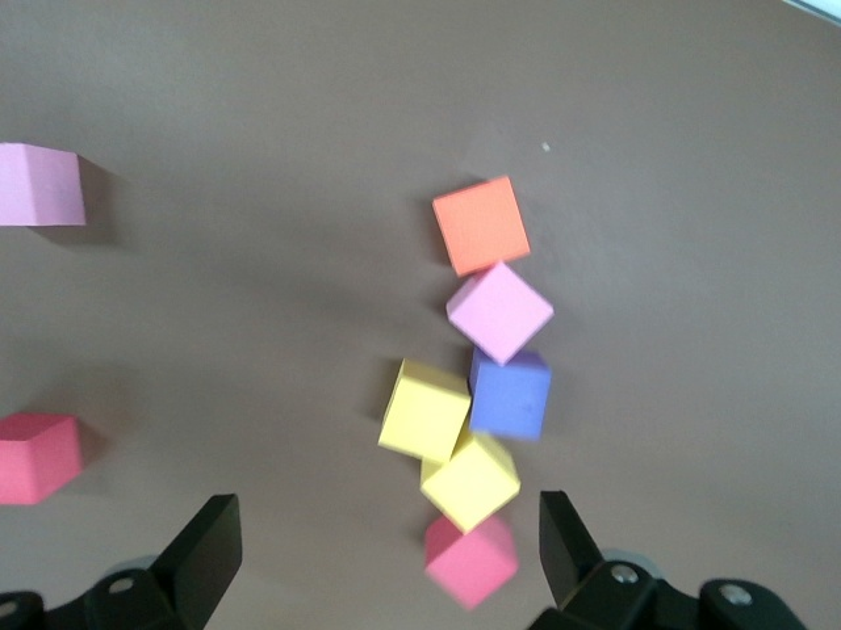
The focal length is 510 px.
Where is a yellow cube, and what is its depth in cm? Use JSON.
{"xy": [427, 410], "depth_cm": 42.0}
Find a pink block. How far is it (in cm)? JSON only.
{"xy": [40, 442], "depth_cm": 44.8}
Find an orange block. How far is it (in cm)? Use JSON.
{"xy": [480, 219], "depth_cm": 38.7}
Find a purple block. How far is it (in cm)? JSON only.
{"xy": [40, 177], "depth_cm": 40.5}
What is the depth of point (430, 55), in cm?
42.1
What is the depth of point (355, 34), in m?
0.420
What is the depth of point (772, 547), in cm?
49.7
